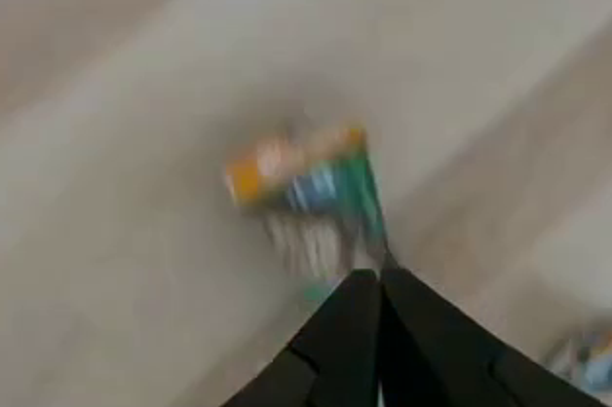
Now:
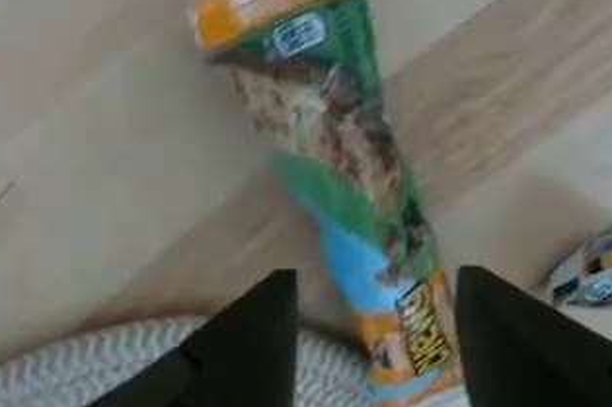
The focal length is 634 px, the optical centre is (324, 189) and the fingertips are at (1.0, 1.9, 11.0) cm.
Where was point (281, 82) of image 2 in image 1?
[305, 225]
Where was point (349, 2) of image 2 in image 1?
[353, 156]
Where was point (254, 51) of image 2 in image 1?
[279, 201]
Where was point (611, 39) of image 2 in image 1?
[575, 161]
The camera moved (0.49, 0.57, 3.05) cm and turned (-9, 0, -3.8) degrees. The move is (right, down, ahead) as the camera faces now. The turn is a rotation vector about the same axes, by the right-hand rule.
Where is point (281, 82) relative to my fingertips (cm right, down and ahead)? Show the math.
Match in image 1: (305, 225)
Lens distortion: small
Corrected for the turn = (305, 225) rotated by (9, 0, 3.8) degrees = (306, 124)
Disparity in y = 124 - 82 = 42 px
Pixels from centre = 124 - 189 = -65 px
Depth = (focal length · move down - pixels from centre · move ahead) / disparity = (634 · 0.57 - (-65) · 3.05) / 42 = (361.38 - (-198.25)) / 42 = 559.63 / 42 = 13.3 cm
Right of the camera = (x - centre x) · depth / focal length = (281 - 324) · 13.3 / 634 = -0.9 cm
Down from the camera = (y - centre y) · depth / focal length = (82 - 189) · 13.3 / 634 = -2.2 cm
Offset = (right, down, depth) - fingertips = (-0.9, -2.2, 13.3) - (1.0, 1.9, 11.0) = (-1.9, -4.1, 2.3) cm
Is that point where the fingertips would close? no
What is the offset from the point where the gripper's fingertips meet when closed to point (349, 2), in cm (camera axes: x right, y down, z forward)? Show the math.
Match in image 1: (353, 156)
Lens distortion: small
Corrected for the turn = (353, 156) rotated by (9, 0, 3.8) degrees = (359, 57)
Disparity in y = 57 - 2 = 55 px
Pixels from centre = 57 - 189 = -132 px
Depth = (focal length · move down - pixels from centre · move ahead) / disparity = (634 · 0.57 - (-132) · 3.05) / 55 = (361.38 - (-402.6)) / 55 = 763.98 / 55 = 13.9 cm
Right of the camera = (x - centre x) · depth / focal length = (349 - 324) · 13.9 / 634 = 0.5 cm
Down from the camera = (y - centre y) · depth / focal length = (2 - 189) · 13.9 / 634 = -4.1 cm
Offset = (right, down, depth) - fingertips = (0.5, -4.1, 13.9) - (1.0, 1.9, 11.0) = (-0.5, -6.0, 2.9) cm
Is that point where the fingertips would close? no
